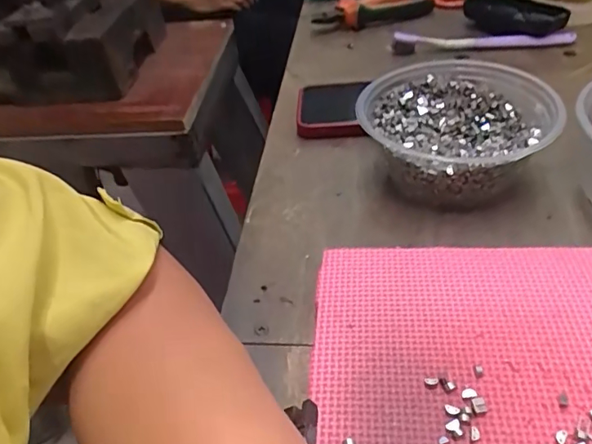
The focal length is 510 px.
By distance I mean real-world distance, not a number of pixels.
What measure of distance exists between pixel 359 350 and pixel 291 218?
134 millimetres

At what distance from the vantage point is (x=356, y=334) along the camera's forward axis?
0.911 feet

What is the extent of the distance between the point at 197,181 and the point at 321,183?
0.951ft

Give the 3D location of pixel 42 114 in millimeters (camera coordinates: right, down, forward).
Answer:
(-319, -135, 642)

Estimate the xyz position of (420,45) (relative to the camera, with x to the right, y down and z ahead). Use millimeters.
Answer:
(139, -197, 570)

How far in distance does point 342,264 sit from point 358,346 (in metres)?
0.061

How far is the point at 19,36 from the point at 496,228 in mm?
576

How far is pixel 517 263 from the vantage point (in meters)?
0.306

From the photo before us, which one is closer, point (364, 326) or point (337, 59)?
point (364, 326)

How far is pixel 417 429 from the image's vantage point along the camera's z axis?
0.237m

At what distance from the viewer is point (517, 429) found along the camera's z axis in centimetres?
23.2

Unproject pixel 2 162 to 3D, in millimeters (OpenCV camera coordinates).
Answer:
(-149, -30, 259)

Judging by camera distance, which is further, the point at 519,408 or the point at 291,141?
the point at 291,141

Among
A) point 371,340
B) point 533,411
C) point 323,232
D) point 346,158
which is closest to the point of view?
point 533,411

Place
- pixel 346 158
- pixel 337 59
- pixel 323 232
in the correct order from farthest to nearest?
pixel 337 59
pixel 346 158
pixel 323 232

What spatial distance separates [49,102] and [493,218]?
0.551 meters

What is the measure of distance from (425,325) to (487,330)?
0.032 metres

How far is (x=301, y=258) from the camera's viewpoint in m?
0.350

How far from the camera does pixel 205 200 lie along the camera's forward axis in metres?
0.668

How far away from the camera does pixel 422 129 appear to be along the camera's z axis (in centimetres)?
37.8

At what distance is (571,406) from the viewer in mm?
236

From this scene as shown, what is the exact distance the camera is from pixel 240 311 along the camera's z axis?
0.322 meters
